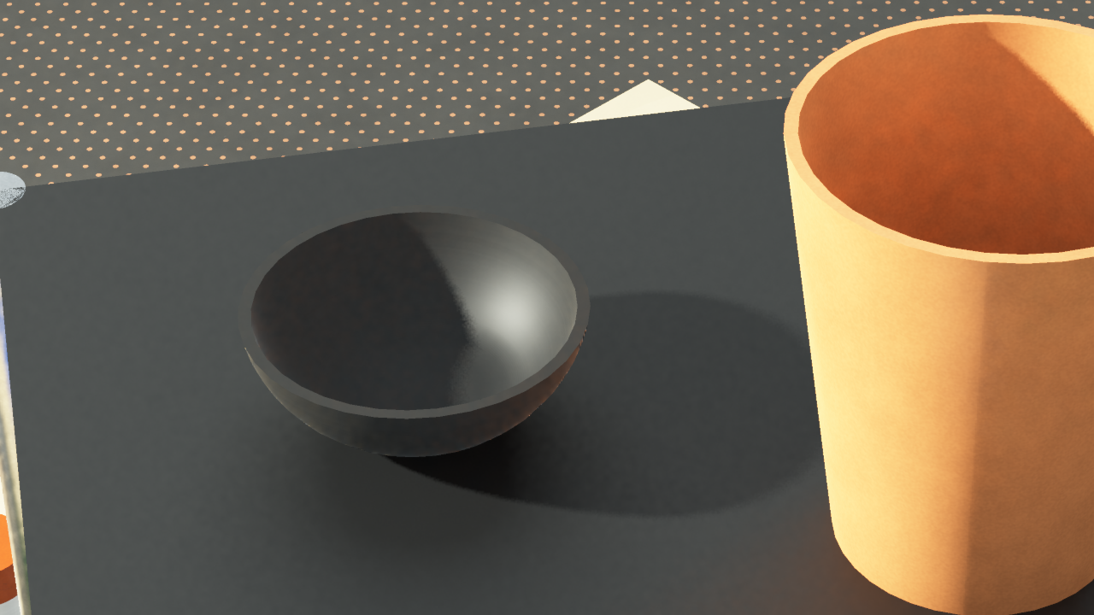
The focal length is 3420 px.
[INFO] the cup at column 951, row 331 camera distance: 68.8 cm
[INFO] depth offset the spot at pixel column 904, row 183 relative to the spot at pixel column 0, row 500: -52.5 cm
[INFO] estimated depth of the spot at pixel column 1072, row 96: 74.5 cm
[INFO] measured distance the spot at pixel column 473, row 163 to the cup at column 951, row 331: 22.7 cm
